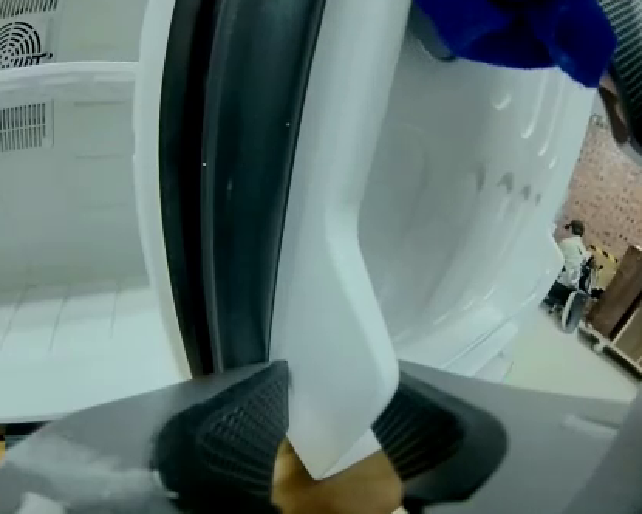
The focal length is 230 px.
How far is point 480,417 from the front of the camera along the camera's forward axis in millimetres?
54

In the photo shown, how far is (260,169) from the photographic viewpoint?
0.267 ft

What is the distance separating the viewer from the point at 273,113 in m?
0.072

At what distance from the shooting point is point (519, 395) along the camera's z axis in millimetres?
57

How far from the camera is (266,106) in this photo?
0.229ft

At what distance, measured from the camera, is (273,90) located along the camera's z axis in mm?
67
